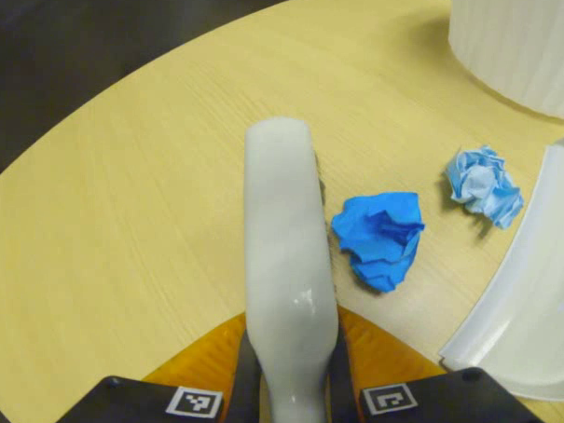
Q: Give the 3D distance separating the surface at column 439, row 17 and the surface at column 290, row 93. (in mm)
A: About 284mm apart.
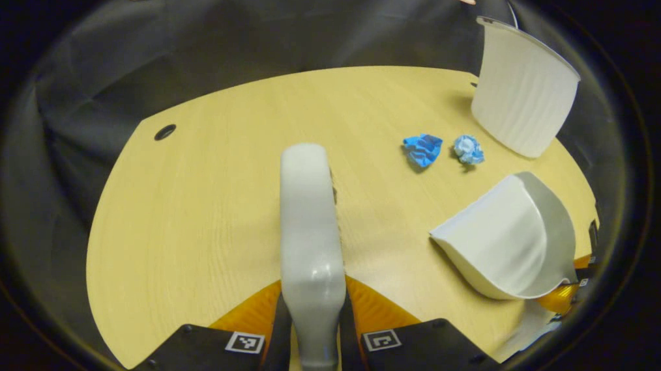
Q: Give the 3D distance separating the surface at column 412, row 43 and the surface at column 296, row 185. (in mm)
A: About 638mm apart.
